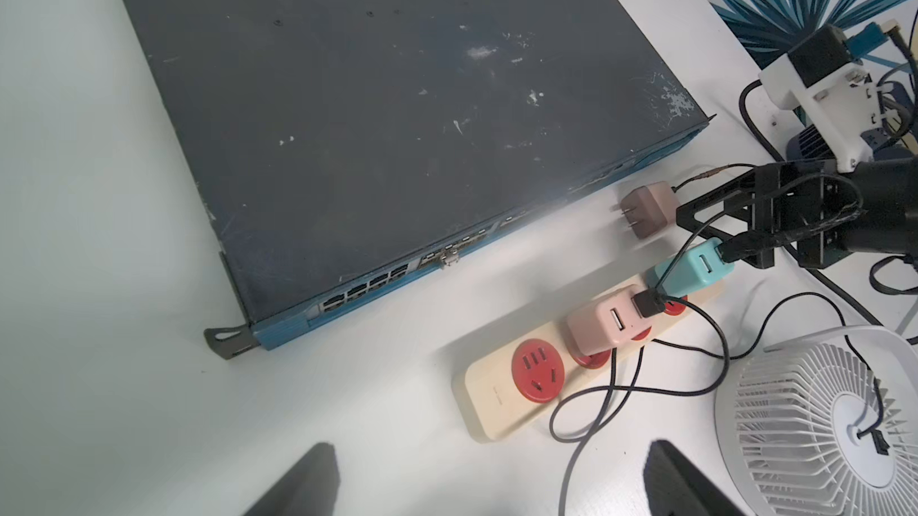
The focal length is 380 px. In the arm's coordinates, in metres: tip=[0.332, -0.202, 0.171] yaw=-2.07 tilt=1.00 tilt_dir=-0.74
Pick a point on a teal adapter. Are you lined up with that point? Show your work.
Teal adapter: pixel (693, 270)
Going straight down, the gripper lands at: (399, 457)
Offset right in the image ≈ 0.178 m
Offset up in the image ≈ 0.106 m
Image right, in the arm's axes = (cos(yaw), sin(yaw)) = (cos(-2.07), sin(-2.07)) = (-0.479, -0.878)
Image up, in the arm's axes = (-sin(yaw), cos(yaw)) = (0.878, -0.479)
Move = offset right × image right + offset up × image up = 0.178 × (-0.479, -0.878) + 0.106 × (0.878, -0.479) = (0.008, -0.207) m
Goal = tip + move = (0.332, -0.202) + (0.008, -0.207) = (0.340, -0.409) m
Distance to move = √(0.008² + (-0.207)²) = 0.207 m
Lined up (within 0.02 m)? 0.207 ≥ 0.02, so no
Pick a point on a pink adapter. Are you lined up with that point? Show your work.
Pink adapter: pixel (611, 322)
Going straight down, the gripper lands at: (399, 457)
Offset right in the image ≈ 0.118 m
Offset up in the image ≈ 0.071 m
Image right, in the arm's axes = (cos(yaw), sin(yaw)) = (cos(-2.07), sin(-2.07)) = (-0.479, -0.878)
Image up, in the arm's axes = (-sin(yaw), cos(yaw)) = (0.878, -0.479)
Move = offset right × image right + offset up × image up = 0.118 × (-0.479, -0.878) + 0.071 × (0.878, -0.479) = (0.006, -0.138) m
Goal = tip + move = (0.332, -0.202) + (0.006, -0.138) = (0.338, -0.340) m
Distance to move = √(0.006² + (-0.138)²) = 0.138 m
Lined up (within 0.02 m)? 0.138 ≥ 0.02, so no
